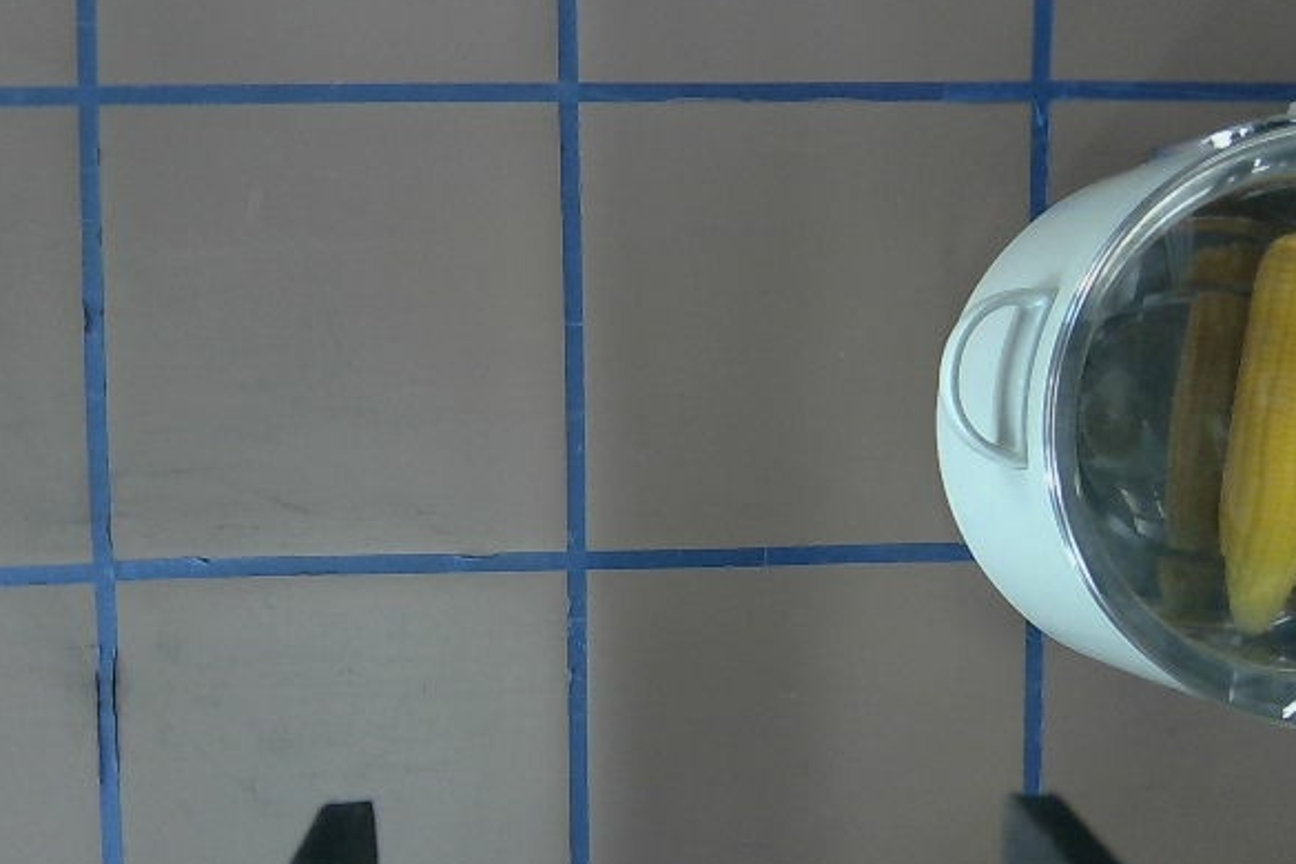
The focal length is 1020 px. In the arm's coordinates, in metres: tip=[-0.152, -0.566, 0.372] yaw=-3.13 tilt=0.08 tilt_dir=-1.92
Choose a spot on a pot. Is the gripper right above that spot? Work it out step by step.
Pot: at (1017, 519)
Going straight down, the gripper lands at: (606, 543)
Offset right in the image ≈ 0.171 m
Offset up in the image ≈ 0.019 m
Image right, in the arm's axes = (cos(yaw), sin(yaw)) = (cos(-3.13), sin(-3.13)) = (-1.000, -0.012)
Image up, in the arm's axes = (-sin(yaw), cos(yaw)) = (0.012, -1.000)
Move = offset right × image right + offset up × image up = 0.171 × (-1.000, -0.012) + 0.019 × (0.012, -1.000) = (-0.171, -0.021) m
Goal = tip + move = (-0.152, -0.566) + (-0.171, -0.021) = (-0.323, -0.587) m
Length of the move = √((-0.171)² + (-0.021)²) = 0.172 m
Lined up (within 0.02 m)? 0.172 ≥ 0.02, so no
